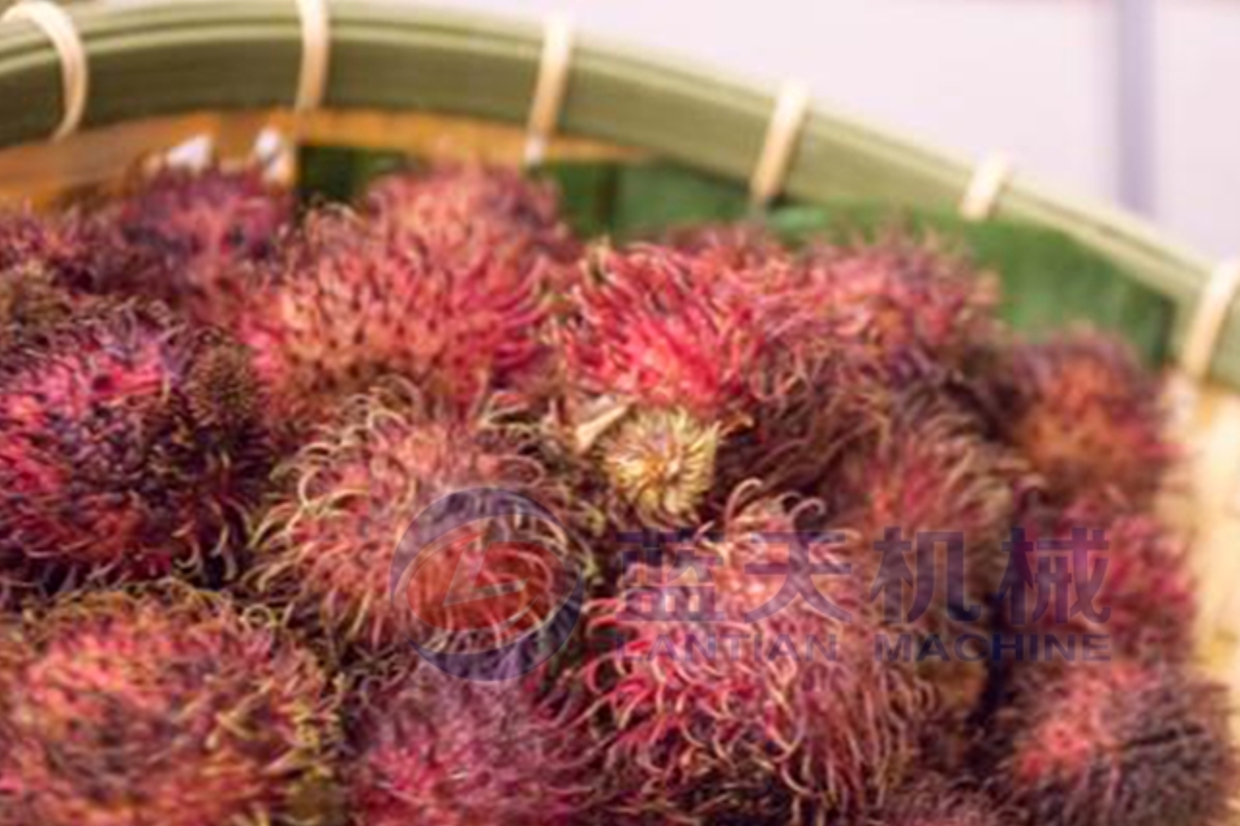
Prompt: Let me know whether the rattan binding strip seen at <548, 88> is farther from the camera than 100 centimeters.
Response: No

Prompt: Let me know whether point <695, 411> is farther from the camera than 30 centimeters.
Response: Yes

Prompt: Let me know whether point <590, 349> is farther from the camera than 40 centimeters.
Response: Yes

